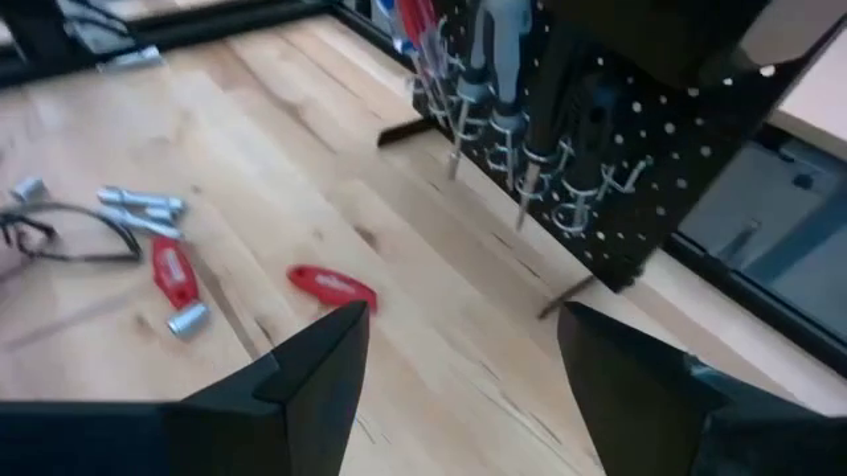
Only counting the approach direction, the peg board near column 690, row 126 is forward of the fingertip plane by 16.9 cm.
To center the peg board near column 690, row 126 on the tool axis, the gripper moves 15.0 cm right and 3.0 cm up.
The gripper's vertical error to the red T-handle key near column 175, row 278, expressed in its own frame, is 8.8 cm down.
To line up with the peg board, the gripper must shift right.
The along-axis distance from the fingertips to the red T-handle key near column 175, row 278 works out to 20.1 cm.
